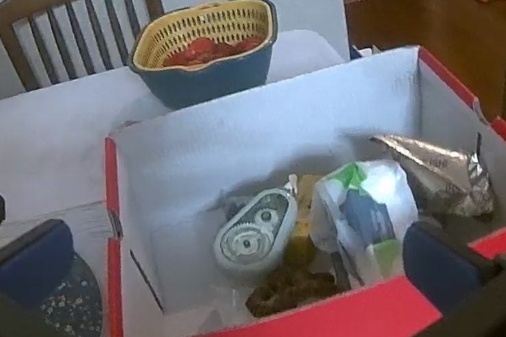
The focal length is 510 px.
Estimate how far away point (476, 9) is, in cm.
235.2
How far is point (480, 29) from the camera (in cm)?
218.7
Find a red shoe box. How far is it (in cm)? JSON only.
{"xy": [253, 331], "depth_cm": 24.2}
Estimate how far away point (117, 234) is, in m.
0.33
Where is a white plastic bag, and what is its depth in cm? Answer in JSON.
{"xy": [365, 208], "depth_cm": 32.0}
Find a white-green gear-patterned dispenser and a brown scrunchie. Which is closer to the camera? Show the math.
White-green gear-patterned dispenser: pixel (255, 238), depth ≈ 38.2 cm
Brown scrunchie: pixel (291, 287), depth ≈ 33.7 cm
Compare the depths: 33.7 < 38.2
Closer: brown scrunchie
